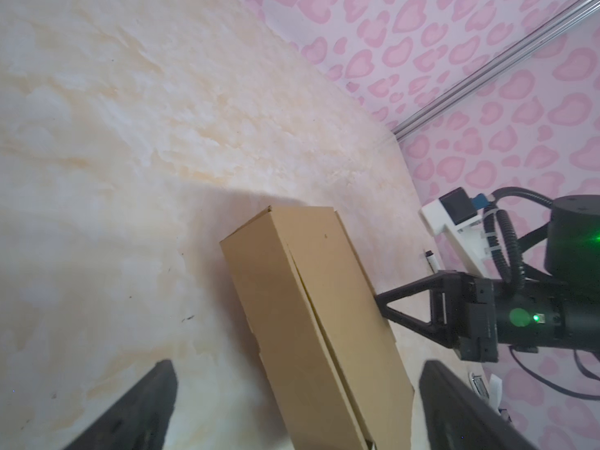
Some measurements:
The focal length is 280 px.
The point at x=370, y=265 is at a depth of 431 mm.
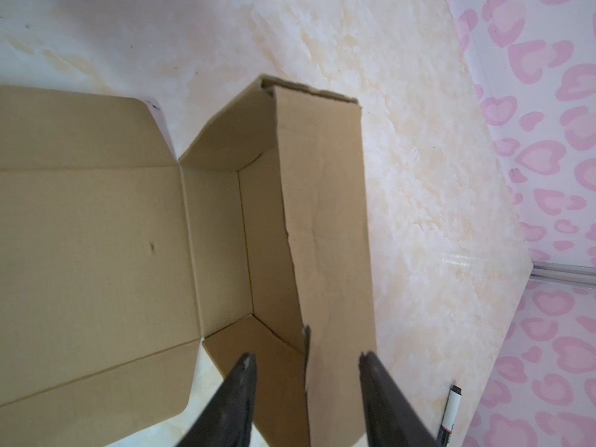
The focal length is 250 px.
The point at x=329, y=102 is at a depth of 101 mm.
